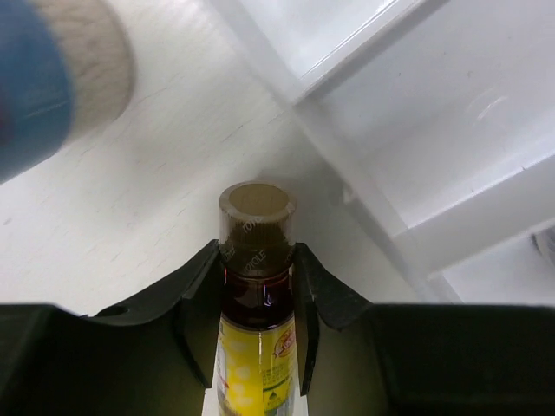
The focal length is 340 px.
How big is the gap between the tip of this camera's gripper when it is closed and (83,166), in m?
0.090

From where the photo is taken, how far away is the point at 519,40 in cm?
10.9

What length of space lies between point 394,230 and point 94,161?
13.8cm

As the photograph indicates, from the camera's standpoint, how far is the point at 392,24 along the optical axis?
4.35 inches

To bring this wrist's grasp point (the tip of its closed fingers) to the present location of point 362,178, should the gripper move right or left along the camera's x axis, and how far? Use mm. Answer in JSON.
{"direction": "right", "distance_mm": 43}

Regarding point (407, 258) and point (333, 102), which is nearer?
point (333, 102)

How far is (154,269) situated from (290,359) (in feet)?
0.292

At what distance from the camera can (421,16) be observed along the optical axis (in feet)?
0.355

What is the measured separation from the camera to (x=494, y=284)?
158 mm

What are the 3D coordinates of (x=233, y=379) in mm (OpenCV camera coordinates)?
(-15, 69, 138)

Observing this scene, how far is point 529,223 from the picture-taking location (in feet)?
0.409

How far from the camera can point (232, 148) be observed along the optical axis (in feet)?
0.472

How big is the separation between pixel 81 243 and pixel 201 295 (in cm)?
12.2

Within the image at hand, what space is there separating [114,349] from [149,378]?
0.051ft

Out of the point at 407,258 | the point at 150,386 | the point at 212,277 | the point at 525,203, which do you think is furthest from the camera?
the point at 407,258

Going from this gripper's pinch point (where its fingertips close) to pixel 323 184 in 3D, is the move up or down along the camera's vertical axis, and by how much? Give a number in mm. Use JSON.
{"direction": "up", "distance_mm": 28}

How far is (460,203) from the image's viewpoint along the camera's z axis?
13.9 cm

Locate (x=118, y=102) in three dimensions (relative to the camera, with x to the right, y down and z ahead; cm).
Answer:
(-6.0, -4.3, 13.3)

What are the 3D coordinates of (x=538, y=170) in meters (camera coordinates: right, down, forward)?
(0.101, -0.015, 0.127)

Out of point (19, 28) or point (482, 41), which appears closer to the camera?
point (19, 28)

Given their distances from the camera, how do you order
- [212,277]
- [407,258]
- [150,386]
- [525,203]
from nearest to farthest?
[150,386] → [212,277] → [525,203] → [407,258]

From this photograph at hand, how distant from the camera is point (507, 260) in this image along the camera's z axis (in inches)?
5.91

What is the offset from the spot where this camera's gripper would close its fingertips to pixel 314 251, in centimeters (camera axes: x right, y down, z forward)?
(2.6, 0.3, 1.7)

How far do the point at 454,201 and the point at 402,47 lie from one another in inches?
2.58

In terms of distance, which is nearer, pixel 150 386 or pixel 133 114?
pixel 150 386

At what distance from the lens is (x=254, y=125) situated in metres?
0.138

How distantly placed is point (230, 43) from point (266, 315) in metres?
0.101
